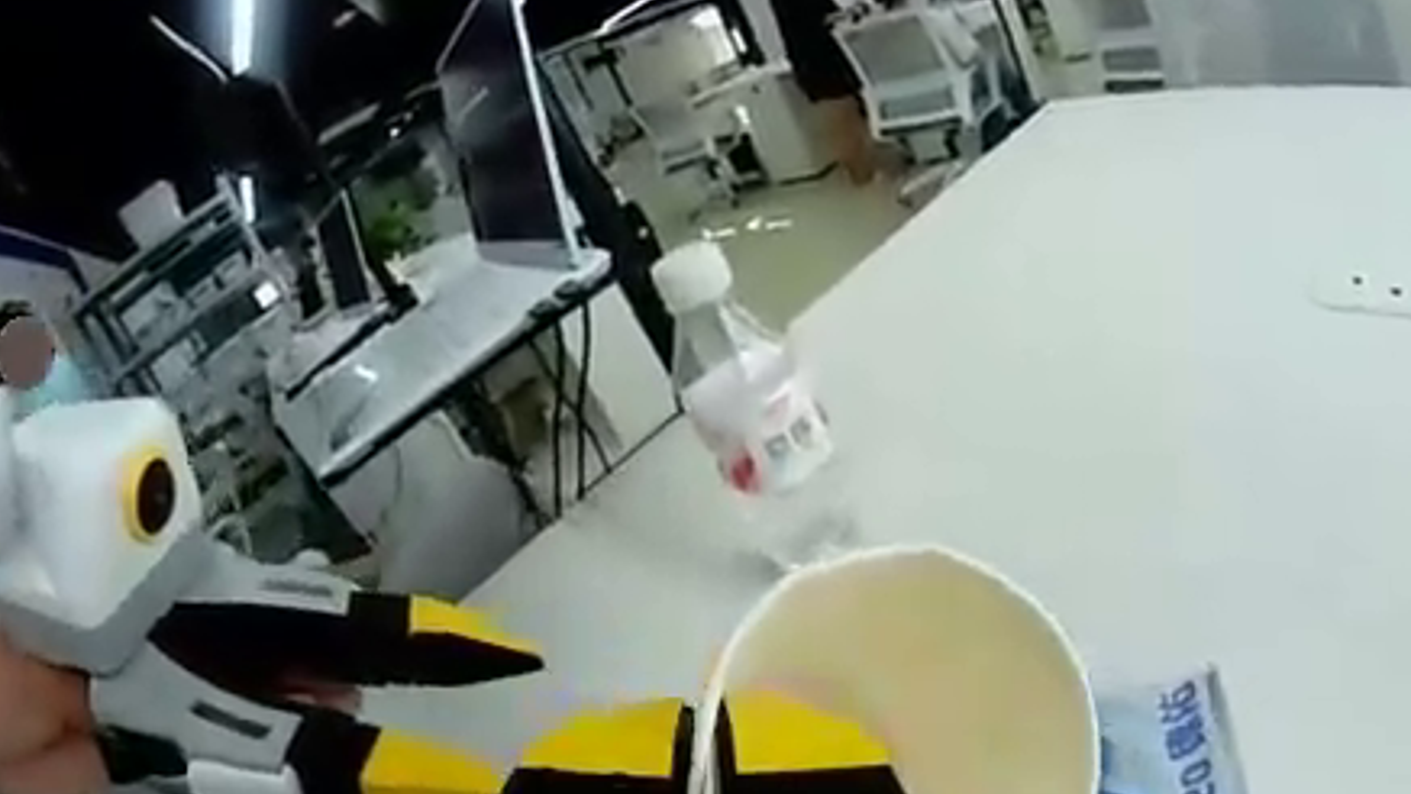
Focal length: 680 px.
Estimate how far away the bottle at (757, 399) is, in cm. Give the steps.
True span ~ 5.2 cm
Edges: (698, 431), (801, 377)
Span in the image = sqrt((801 - 698)**2 + (431 - 377)**2) = 116 px
Distance from the camera = focal length * true span / span in the image = 680 * 5.2 / 116 = 30.5 cm
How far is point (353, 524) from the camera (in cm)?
168.3
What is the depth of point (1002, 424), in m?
0.370
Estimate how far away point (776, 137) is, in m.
4.102
